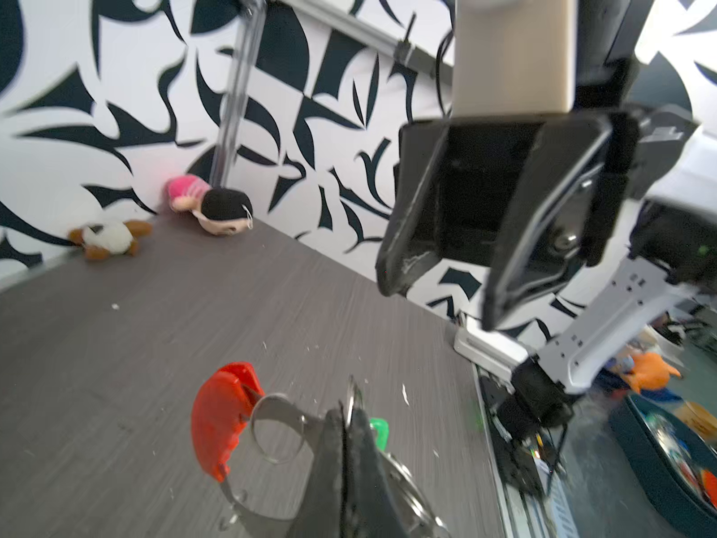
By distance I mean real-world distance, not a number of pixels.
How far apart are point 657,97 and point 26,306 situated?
105.6 cm

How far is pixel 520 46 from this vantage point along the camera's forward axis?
116mm

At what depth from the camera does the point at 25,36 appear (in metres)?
0.304

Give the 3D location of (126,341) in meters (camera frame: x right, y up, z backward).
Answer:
(-0.302, -0.088, -0.377)

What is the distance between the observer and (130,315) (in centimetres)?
40.6

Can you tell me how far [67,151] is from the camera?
1.308 feet

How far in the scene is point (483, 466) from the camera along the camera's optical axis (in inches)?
19.24

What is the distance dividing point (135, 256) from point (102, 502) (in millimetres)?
343

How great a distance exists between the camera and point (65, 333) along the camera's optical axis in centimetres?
35.1

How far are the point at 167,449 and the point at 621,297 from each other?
22.31 inches

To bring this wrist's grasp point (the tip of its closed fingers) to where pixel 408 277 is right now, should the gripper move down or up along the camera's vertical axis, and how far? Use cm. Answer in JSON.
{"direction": "up", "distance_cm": 4.4}

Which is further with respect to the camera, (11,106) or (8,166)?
(8,166)

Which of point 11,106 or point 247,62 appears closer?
point 11,106

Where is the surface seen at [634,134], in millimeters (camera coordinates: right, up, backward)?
(105, 48, -119)

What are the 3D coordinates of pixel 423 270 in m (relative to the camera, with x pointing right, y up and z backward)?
(0.031, 0.000, -0.144)

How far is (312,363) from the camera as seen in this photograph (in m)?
0.487

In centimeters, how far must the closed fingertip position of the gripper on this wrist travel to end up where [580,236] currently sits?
12.2

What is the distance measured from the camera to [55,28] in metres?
0.326

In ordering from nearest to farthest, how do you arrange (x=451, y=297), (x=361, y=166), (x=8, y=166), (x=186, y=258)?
(x=8, y=166)
(x=186, y=258)
(x=361, y=166)
(x=451, y=297)

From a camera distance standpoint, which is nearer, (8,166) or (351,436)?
(351,436)

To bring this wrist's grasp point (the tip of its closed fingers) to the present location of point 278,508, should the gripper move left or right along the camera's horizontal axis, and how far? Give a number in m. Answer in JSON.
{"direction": "left", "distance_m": 0.080}

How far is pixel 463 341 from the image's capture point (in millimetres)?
690

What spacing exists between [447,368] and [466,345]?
0.274ft

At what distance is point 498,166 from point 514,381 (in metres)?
0.482

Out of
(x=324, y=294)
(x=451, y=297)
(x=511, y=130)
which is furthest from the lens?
(x=451, y=297)

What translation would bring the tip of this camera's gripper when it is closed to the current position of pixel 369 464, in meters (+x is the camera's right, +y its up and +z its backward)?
(0.008, 0.005, 0.024)

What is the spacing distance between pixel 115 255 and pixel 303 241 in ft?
1.454
